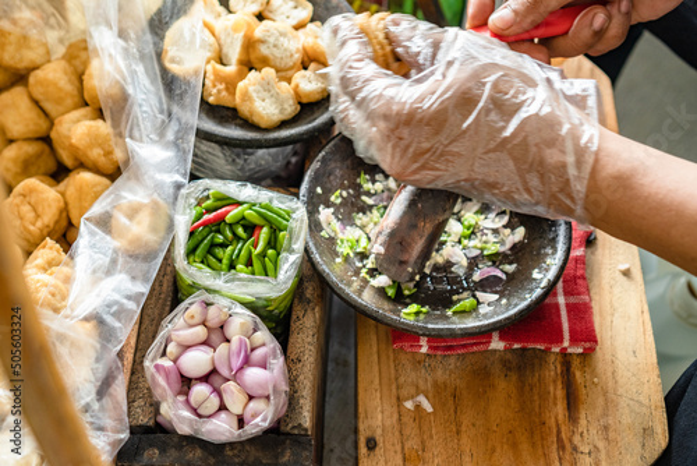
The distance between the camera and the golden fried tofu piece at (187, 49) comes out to 71.4 cm.
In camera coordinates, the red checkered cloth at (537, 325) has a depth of 69.0 cm.
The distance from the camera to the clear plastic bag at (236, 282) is 64.9 cm.
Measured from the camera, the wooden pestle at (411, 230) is 66.1 cm away.
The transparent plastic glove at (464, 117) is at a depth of 57.5 cm.
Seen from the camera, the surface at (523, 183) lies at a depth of 58.6 cm.
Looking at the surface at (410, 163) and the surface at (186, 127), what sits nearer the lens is the surface at (410, 163).
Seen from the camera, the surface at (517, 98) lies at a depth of 57.0 cm.
